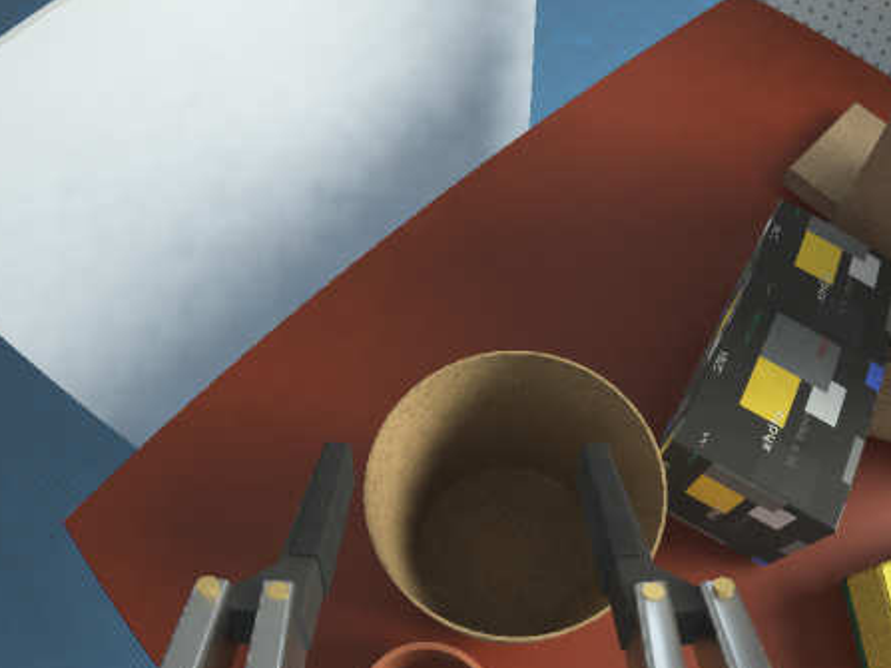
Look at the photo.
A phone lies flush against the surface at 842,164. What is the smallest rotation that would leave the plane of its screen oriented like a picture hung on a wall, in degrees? 90
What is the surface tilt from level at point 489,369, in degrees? 89
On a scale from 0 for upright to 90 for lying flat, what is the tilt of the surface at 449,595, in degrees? 89
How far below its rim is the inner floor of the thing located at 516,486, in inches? 4
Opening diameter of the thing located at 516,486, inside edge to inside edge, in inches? 4
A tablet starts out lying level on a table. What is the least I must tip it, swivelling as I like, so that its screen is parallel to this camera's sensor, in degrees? 30
